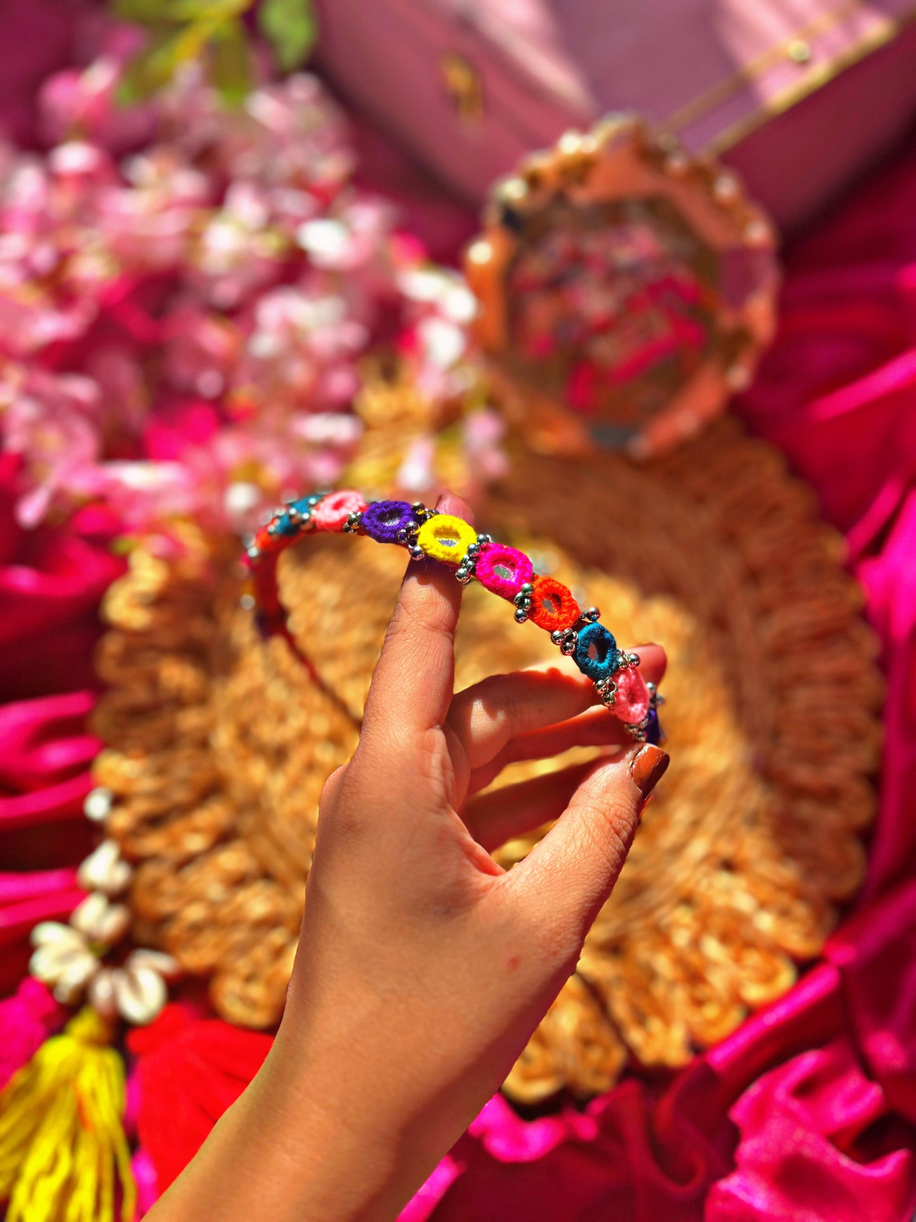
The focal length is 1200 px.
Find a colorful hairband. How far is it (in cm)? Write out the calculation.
Pixel: (466, 566)
Endpoints: (279, 511), (660, 698)
Size in the image = sqrt((660 - 279)^2 + (698 - 511)^2) = 424 px
Real size ≈ 12.5 cm
Distance from the camera = focal length * real size / size in the image = 1200 * 12.5 / 424 = 35.4 cm
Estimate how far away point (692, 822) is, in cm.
47.5
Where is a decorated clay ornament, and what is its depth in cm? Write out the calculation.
Pixel: (622, 290)
Endpoints: (590, 444), (646, 126)
Size in the image = sqrt((646 - 590)^2 + (444 - 126)^2) = 323 px
Real size ≈ 14.6 cm
Distance from the camera = focal length * real size / size in the image = 1200 * 14.6 / 323 = 54.2 cm
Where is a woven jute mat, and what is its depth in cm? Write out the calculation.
Pixel: (700, 829)
Endpoints: (101, 761), (877, 725)
Size in the image = sqrt((877 - 101)^2 + (761 - 725)^2) = 777 px
Real size ≈ 32.0 cm
Distance from the camera = focal length * real size / size in the image = 1200 * 32.0 / 777 = 49.4 cm
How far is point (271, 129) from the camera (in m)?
0.62
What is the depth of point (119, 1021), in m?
0.46
